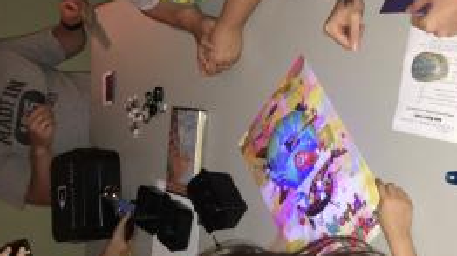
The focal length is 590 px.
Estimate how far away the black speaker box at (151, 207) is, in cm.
168.4
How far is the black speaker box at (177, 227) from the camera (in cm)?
159.6
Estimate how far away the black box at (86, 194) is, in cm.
184.8
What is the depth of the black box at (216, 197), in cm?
145.1
